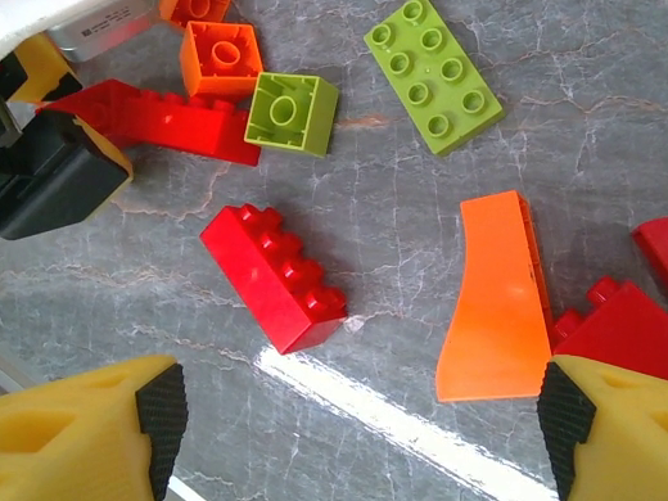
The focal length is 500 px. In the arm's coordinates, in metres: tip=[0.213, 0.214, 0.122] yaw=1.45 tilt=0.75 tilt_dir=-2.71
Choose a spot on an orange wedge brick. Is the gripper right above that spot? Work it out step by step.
Orange wedge brick: at (492, 305)
Where the gripper would land: (466, 335)
Error right in the image ≈ 0.009 m
Error up in the image ≈ 0.010 m
Image right, in the arm's axes = (cos(yaw), sin(yaw)) = (cos(1.45), sin(1.45)) = (0.121, 0.993)
Image up, in the arm's axes = (-sin(yaw), cos(yaw)) = (-0.993, 0.121)
Move = error right * image right + error up * image up = 0.009 * (0.121, 0.993) + 0.010 * (-0.993, 0.121) = (-0.009, 0.010) m
Goal = tip + move = (0.213, 0.214) + (-0.009, 0.010) = (0.204, 0.224) m
Length of the move = sqrt((-0.009)^2 + 0.010^2) = 0.013 m
Lined up (within 0.02 m)? 0.013 < 0.02, so yes
